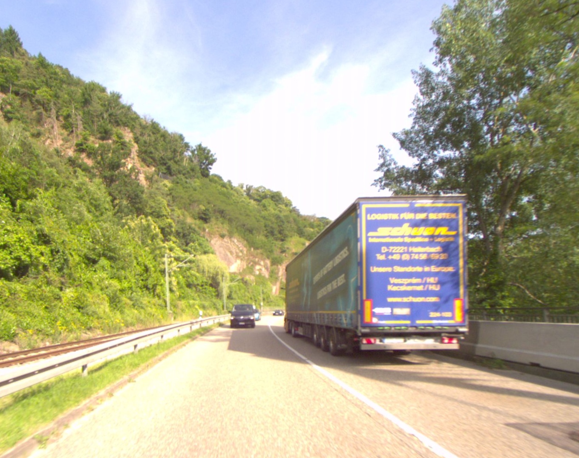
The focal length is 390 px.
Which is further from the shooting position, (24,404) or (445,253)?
(445,253)

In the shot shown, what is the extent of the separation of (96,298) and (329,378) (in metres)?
21.5

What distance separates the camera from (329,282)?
12433mm

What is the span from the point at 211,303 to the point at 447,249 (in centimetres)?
6172

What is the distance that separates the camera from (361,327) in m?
9.02

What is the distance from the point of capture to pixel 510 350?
947cm

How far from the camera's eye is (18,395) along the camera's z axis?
4.41 metres

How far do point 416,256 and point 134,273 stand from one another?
34030 millimetres

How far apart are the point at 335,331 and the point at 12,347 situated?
501 inches

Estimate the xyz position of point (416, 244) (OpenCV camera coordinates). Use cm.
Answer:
(246, 38, 839)

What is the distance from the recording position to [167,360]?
11447mm

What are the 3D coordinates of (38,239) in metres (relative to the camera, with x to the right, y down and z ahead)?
(-16.79, 0.50, 24.01)

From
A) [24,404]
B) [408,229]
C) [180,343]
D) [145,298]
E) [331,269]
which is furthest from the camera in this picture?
[145,298]

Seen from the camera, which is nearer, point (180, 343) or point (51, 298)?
point (180, 343)

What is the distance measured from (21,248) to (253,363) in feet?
53.4

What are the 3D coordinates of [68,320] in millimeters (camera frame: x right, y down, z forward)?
(-11847, 4697, 18763)

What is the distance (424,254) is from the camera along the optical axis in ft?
27.5

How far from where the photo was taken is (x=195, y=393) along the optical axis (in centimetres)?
701

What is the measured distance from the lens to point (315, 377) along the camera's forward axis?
28.8 feet

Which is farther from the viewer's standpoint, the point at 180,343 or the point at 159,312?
the point at 159,312

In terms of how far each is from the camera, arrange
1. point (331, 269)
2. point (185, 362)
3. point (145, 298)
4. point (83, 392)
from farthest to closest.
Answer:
point (145, 298)
point (331, 269)
point (185, 362)
point (83, 392)

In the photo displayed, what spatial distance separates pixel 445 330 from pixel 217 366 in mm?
5866

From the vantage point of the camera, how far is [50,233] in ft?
77.4
